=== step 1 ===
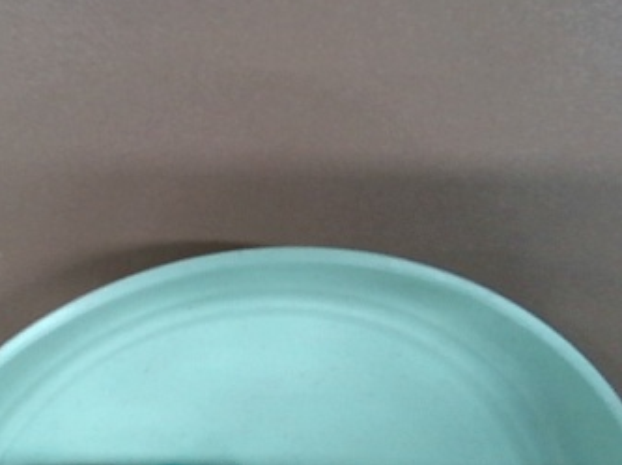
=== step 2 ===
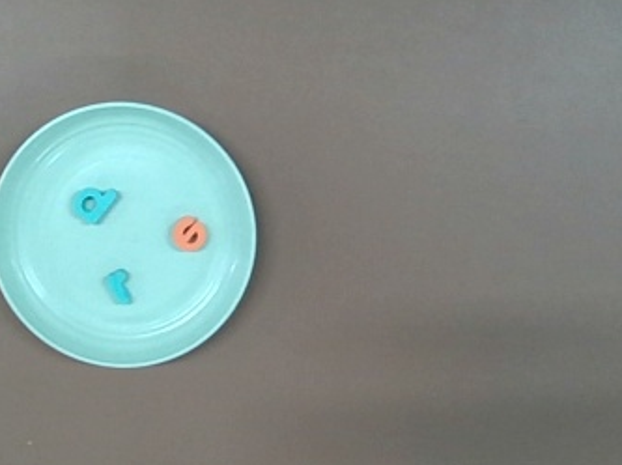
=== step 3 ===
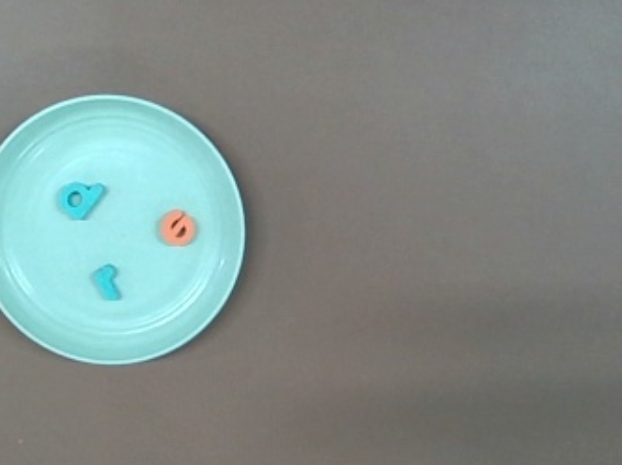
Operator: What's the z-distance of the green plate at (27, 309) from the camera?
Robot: Approximately 0.520 meters
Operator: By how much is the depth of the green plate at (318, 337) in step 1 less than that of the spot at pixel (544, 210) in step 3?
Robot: 0.412 meters
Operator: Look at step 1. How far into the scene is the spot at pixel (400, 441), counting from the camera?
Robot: Approximately 0.185 meters
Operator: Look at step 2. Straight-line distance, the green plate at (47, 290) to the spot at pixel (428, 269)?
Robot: Approximately 0.298 meters
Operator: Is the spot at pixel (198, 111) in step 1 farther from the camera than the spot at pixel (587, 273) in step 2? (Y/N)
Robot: N
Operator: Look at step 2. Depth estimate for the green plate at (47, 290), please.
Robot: Approximately 0.534 meters
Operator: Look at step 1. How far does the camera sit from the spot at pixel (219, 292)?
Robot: Approximately 0.160 meters
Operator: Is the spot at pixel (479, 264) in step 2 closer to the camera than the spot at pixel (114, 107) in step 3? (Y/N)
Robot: N
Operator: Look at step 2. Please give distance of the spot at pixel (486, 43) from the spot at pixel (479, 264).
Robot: Approximately 0.167 meters
